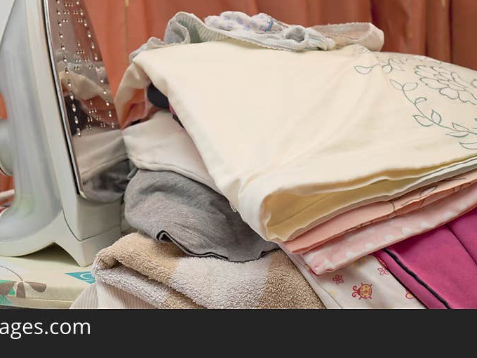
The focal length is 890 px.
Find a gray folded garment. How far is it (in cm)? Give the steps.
Pixel: (189, 217)
Edge pixels: (128, 187), (265, 252)
Size in the image = √((265 - 128)² + (252 - 187)²) = 152 px
Real size ≈ 12.9 cm
Distance from the camera = focal length × real size / size in the image = 890 × 12.9 / 152 = 75.5 cm
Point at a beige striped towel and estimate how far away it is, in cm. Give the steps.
Pixel: (202, 277)
Edge pixels: (95, 262), (320, 300)
Size in the image = √((320 - 95)² + (300 - 262)²) = 228 px
Real size ≈ 17.6 cm
Distance from the camera = focal length × real size / size in the image = 890 × 17.6 / 228 = 68.7 cm
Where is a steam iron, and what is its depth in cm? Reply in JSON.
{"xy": [38, 118], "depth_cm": 81.6}
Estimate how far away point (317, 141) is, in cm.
72.7
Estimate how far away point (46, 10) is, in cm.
80.2
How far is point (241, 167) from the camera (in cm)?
69.4
